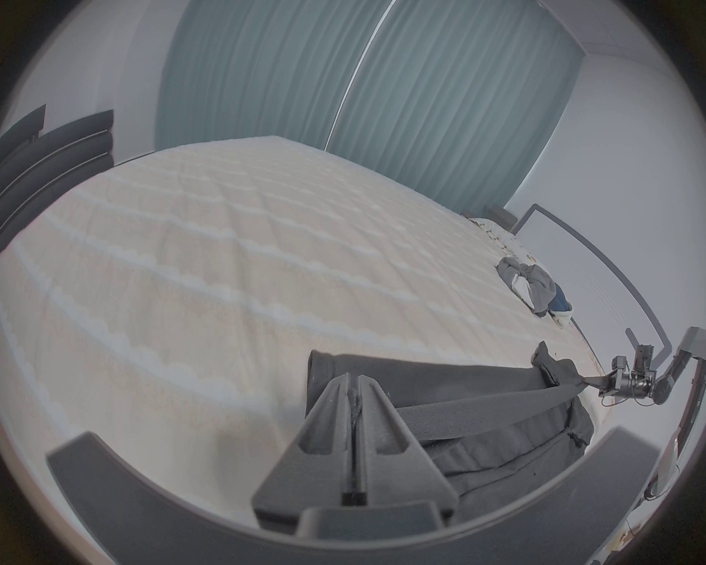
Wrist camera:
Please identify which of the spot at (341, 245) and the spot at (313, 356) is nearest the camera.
The spot at (313, 356).
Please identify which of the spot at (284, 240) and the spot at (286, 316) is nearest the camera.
The spot at (286, 316).
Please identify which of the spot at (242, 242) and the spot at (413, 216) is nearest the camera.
The spot at (242, 242).
